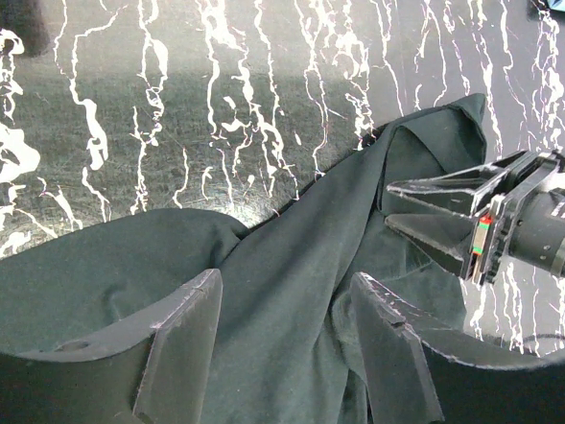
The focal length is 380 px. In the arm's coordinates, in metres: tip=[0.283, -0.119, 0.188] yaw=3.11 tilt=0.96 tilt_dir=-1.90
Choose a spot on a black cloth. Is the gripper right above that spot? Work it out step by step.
Black cloth: pixel (286, 398)
Where the gripper would land: (205, 263)
Gap right in the image ≈ 0.064 m
Gap up in the image ≈ -0.111 m
Image right, in the arm's axes = (cos(yaw), sin(yaw)) = (cos(3.11), sin(3.11)) = (-1.000, 0.032)
Image up, in the arm's axes = (-sin(yaw), cos(yaw)) = (-0.032, -1.000)
Move = gap right * image right + gap up * image up = 0.064 * (-1.000, 0.032) + (-0.111) * (-0.032, -1.000) = (-0.060, 0.113) m
Goal = tip + move = (0.283, -0.119) + (-0.060, 0.113) = (0.223, -0.006) m
Distance to move = sqrt((-0.060)^2 + 0.113^2) = 0.128 m
Lined up (within 0.02 m)? 0.128 >= 0.02, so no
